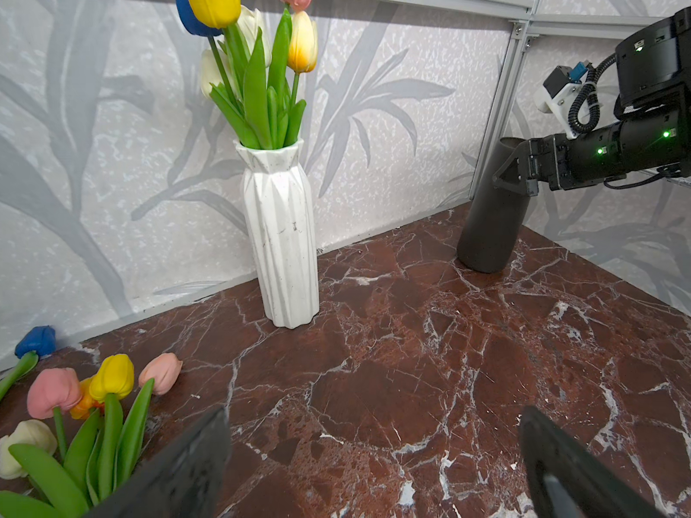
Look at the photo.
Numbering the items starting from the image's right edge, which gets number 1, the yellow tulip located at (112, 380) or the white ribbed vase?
the white ribbed vase
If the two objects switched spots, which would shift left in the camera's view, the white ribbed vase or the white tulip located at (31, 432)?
the white ribbed vase
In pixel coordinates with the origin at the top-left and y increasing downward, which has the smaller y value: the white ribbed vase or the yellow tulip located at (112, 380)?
the white ribbed vase
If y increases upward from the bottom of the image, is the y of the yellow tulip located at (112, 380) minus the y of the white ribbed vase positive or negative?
negative
